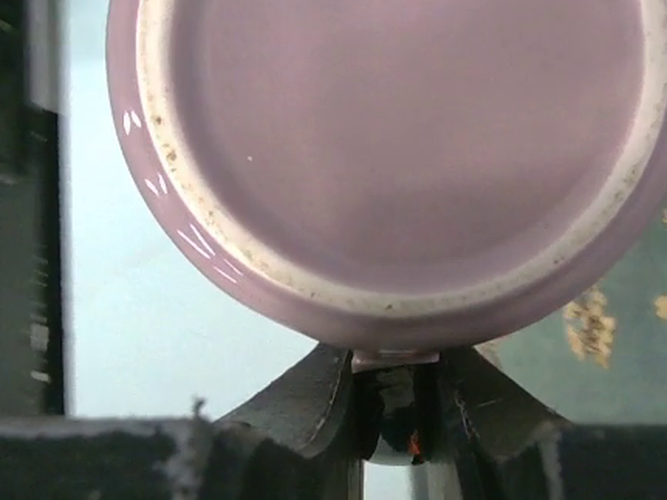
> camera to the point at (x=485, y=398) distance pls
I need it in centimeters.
8.6 centimeters.
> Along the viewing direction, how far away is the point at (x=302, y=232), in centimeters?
8.6 centimeters.
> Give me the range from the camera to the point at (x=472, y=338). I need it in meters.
0.084 meters.
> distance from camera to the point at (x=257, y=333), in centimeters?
33.1 centimeters.
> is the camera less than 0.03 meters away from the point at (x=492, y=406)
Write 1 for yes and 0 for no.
0
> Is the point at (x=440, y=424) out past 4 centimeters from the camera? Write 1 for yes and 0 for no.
1
